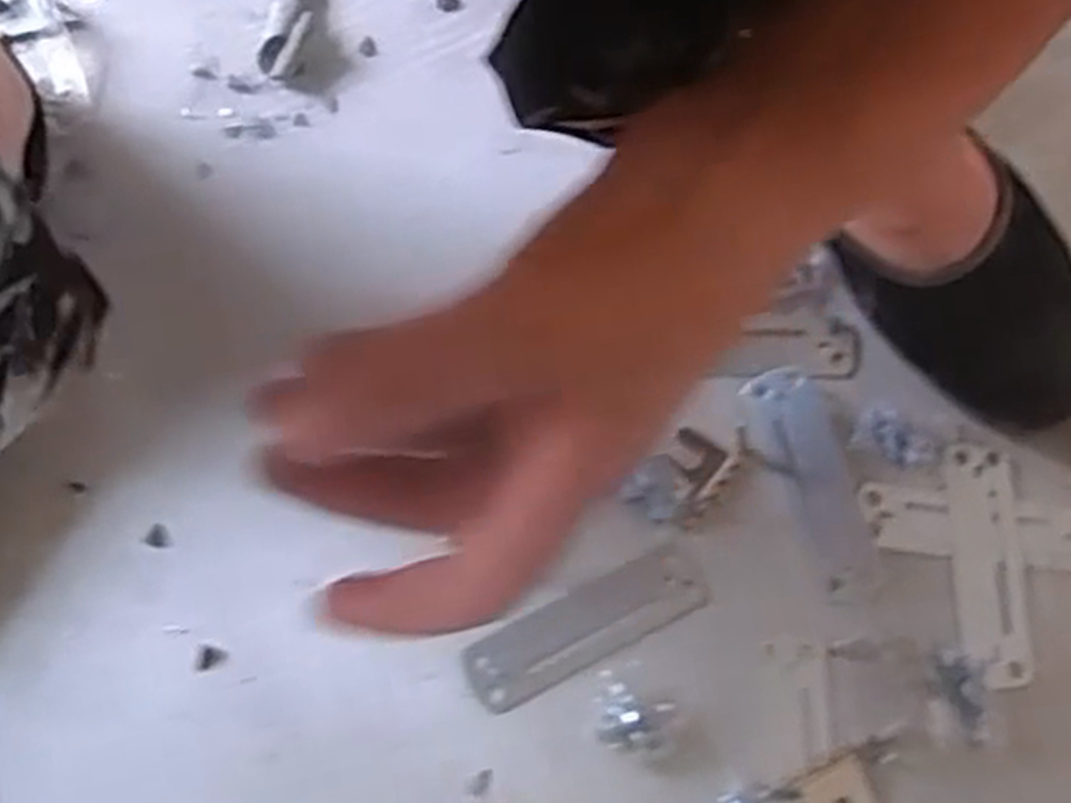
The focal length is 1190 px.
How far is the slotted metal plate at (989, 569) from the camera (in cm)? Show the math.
Opposite edges: (976, 445), (1000, 692)
Physical size ≈ 9.8 cm
Size in the image = √((1000 - 976)² + (692 - 445)²) = 248 px
Distance from the camera = focal length · physical size / size in the image = 1190 · 9.8 / 248 = 47.0 cm
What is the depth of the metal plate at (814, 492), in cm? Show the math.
Opposite edges: (765, 373), (870, 595)
Physical size ≈ 9.9 cm
Size in the image = √((870 - 765)² + (595 - 373)²) = 246 px
Distance from the camera = focal length · physical size / size in the image = 1190 · 9.9 / 246 = 47.9 cm
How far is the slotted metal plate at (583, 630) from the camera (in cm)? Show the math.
Opposite edges: (467, 687), (695, 568)
Physical size ≈ 9.8 cm
Size in the image = √((695 - 467)² + (687 - 568)²) = 257 px
Distance from the camera = focal length · physical size / size in the image = 1190 · 9.8 / 257 = 45.4 cm
